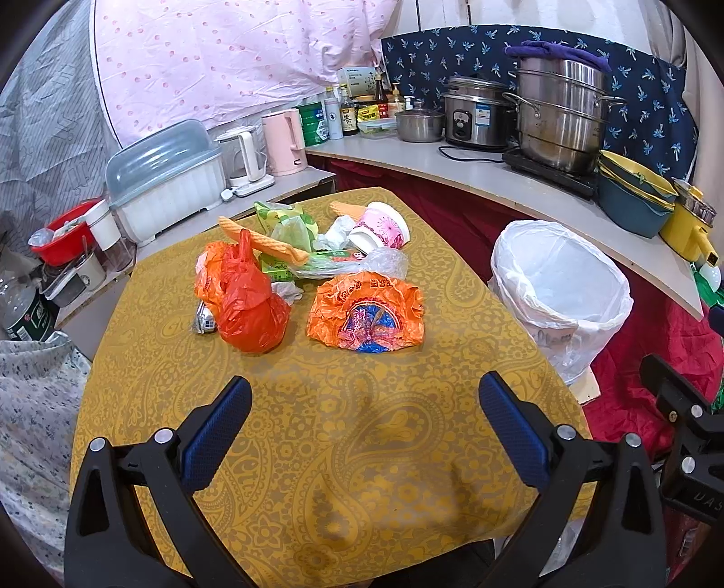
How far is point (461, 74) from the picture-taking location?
86.1cm

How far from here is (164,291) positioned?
0.444 m

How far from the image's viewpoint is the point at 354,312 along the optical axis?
1.025ft

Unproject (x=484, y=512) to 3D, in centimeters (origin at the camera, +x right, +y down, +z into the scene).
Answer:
(10.4, 18.8, 16.5)

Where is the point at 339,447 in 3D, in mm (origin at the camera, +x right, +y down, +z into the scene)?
(-22, 144, 230)

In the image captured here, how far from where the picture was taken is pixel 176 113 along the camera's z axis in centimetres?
66.7

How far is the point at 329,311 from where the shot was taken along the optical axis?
1.031 ft

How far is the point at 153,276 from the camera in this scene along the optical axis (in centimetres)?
49.2

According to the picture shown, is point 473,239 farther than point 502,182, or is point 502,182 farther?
point 473,239

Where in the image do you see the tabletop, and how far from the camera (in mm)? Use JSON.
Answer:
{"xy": [362, 475], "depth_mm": 208}

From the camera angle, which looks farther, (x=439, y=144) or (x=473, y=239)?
(x=439, y=144)

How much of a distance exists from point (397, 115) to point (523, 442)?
3.562 ft

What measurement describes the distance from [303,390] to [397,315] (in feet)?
0.439

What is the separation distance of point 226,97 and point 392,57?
852 mm

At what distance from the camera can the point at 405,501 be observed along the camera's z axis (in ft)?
0.610

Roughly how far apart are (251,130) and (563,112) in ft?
2.997

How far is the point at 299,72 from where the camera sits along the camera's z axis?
2.915 ft

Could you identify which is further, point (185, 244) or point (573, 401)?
point (185, 244)

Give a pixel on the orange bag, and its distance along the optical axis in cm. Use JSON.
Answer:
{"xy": [247, 308], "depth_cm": 25.7}

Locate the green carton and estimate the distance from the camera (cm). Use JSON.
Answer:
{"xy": [276, 269], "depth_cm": 35.5}

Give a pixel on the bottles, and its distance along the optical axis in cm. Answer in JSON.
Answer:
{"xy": [349, 113], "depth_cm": 104.5}
